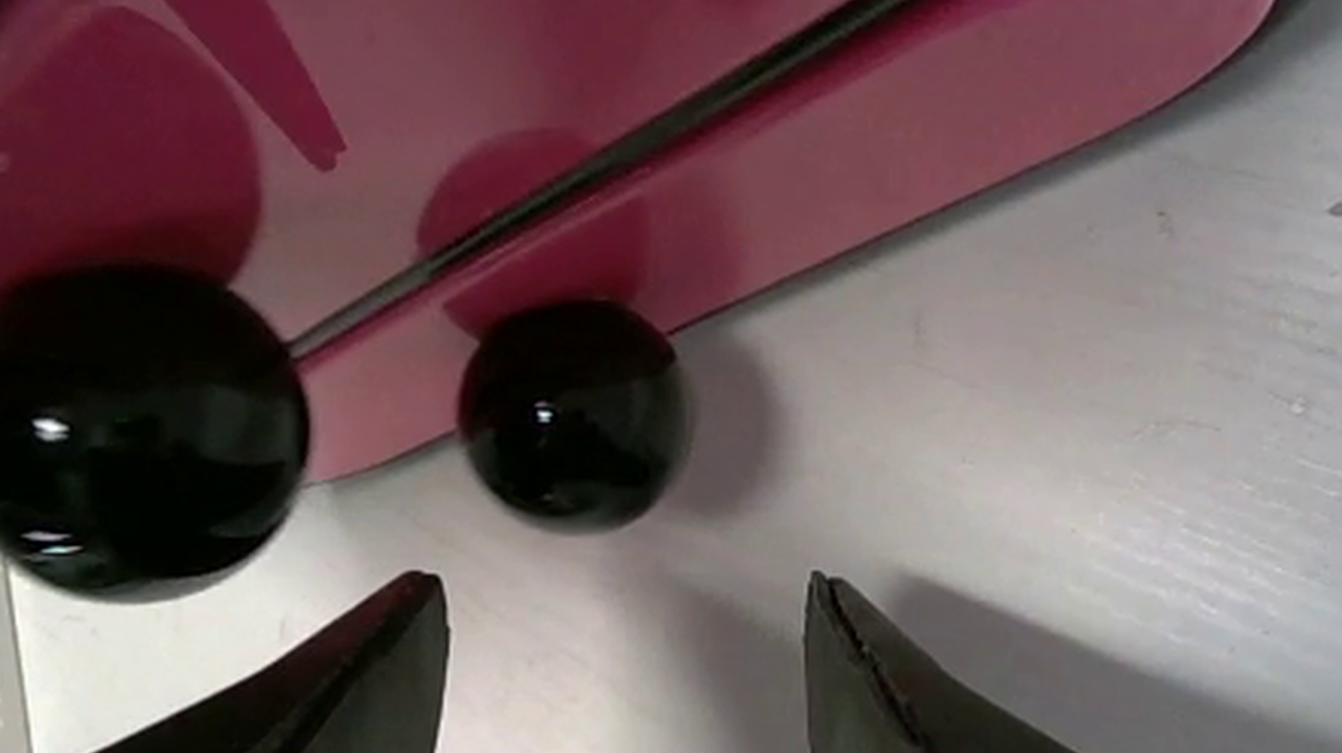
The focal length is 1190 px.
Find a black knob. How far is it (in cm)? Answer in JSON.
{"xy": [122, 402], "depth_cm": 9.6}
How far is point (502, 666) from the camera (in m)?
0.214
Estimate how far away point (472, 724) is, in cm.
21.9
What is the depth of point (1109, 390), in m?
0.145
